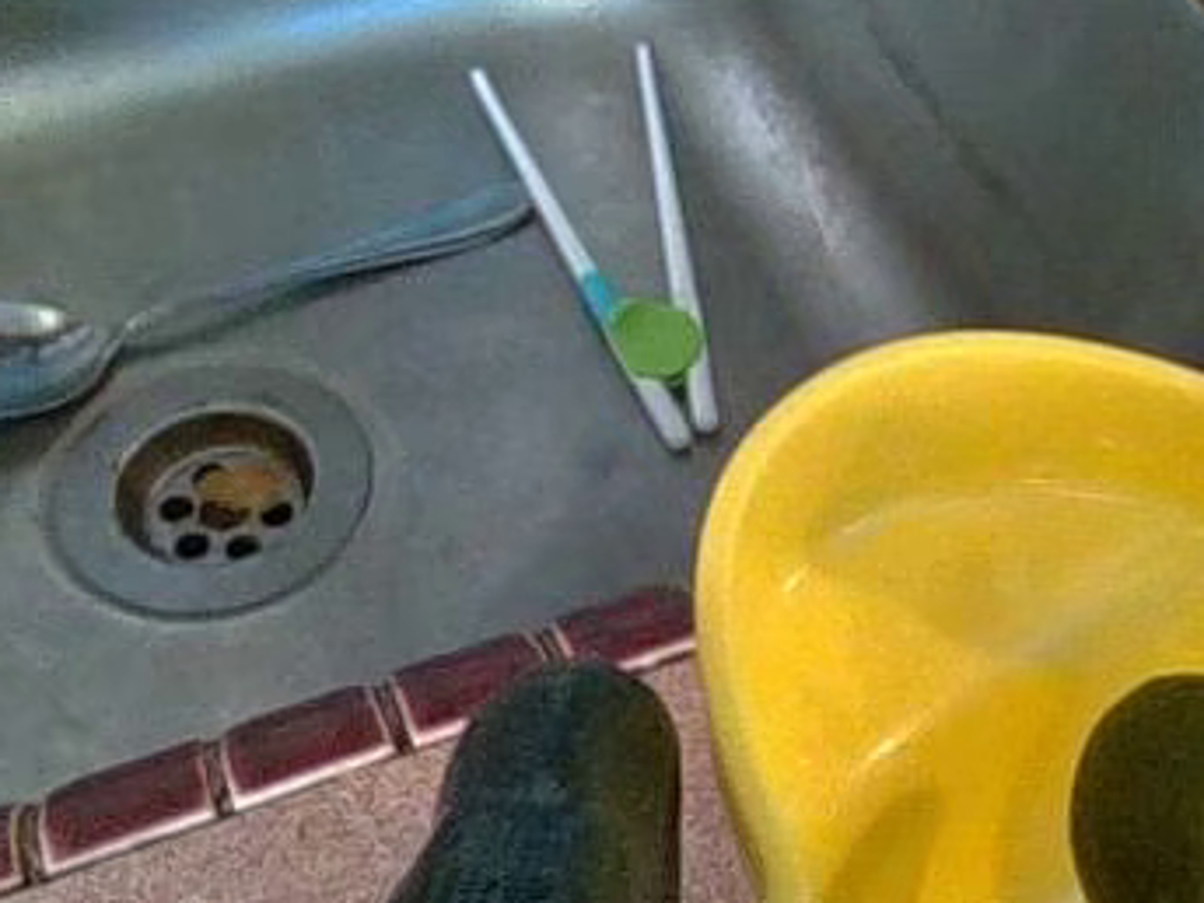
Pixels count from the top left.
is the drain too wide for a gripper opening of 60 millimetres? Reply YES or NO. YES
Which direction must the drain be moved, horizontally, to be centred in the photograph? right
